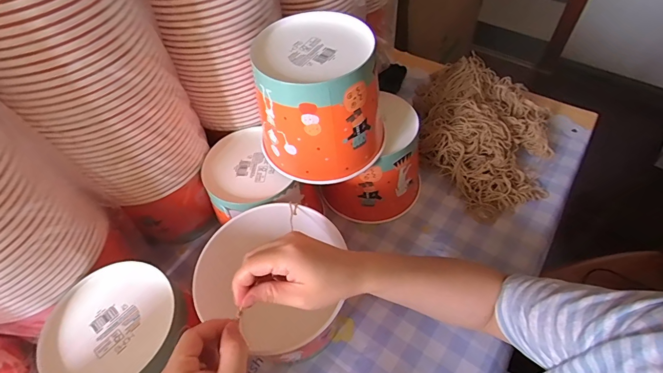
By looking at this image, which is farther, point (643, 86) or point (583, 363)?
point (643, 86)

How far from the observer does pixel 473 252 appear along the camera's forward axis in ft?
1.740

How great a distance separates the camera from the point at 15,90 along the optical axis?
0.303 metres

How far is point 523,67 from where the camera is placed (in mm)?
2146

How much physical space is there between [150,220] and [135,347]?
19.3 centimetres

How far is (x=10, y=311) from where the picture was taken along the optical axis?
360 mm

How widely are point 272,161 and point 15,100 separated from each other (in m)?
0.250

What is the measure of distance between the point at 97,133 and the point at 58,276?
0.492 ft

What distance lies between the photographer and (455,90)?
651 millimetres

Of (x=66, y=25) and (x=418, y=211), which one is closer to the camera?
(x=66, y=25)

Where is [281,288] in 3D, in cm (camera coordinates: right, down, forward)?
(-4.2, 8.6, 31.0)

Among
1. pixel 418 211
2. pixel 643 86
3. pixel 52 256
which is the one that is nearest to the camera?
pixel 52 256

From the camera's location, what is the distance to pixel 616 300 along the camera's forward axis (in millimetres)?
306

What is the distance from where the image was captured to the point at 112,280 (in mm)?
398

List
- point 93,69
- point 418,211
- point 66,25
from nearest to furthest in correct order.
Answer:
point 66,25, point 93,69, point 418,211

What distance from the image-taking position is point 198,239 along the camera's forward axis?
1.869 ft

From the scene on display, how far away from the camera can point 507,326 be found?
1.266 ft

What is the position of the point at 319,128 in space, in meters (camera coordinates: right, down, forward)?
(-0.013, -0.061, 0.387)

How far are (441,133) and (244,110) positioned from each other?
30.9 cm

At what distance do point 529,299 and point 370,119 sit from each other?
24.6cm

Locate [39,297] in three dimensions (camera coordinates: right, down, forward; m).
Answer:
(-0.290, 0.110, 0.366)

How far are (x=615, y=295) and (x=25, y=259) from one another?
51.6cm

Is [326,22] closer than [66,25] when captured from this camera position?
No
